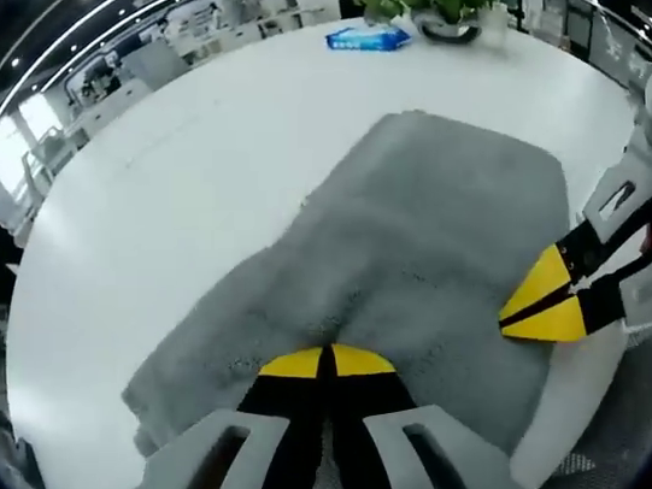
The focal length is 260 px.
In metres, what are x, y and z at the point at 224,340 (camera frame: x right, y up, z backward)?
(-0.050, -0.048, -0.114)

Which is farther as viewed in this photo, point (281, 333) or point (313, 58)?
point (313, 58)

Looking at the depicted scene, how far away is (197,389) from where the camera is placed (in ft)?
0.337

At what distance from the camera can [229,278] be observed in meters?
0.139

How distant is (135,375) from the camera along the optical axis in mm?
122

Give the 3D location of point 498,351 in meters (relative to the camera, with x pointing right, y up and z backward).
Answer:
(0.086, -0.053, -0.098)

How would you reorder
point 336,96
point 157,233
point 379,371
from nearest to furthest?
point 379,371
point 157,233
point 336,96

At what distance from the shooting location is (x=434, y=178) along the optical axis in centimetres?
16.2

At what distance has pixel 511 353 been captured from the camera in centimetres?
9.6

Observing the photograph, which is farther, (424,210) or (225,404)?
(424,210)

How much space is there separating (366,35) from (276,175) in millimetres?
437

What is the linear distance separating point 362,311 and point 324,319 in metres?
0.019

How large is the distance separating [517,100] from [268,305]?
15.62 inches

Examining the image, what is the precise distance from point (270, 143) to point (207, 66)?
701 millimetres

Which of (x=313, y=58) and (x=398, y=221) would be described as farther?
(x=313, y=58)

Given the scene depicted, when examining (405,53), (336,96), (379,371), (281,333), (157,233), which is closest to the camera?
(379,371)

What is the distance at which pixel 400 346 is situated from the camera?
0.109 m

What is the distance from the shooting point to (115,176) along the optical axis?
29.9 cm

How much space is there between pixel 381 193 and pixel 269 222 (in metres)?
0.080

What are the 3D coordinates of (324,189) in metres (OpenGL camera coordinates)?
(-0.001, 0.038, -0.177)

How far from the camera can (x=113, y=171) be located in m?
0.314

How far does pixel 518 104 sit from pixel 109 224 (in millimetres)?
554

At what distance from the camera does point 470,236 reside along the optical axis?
0.135 metres
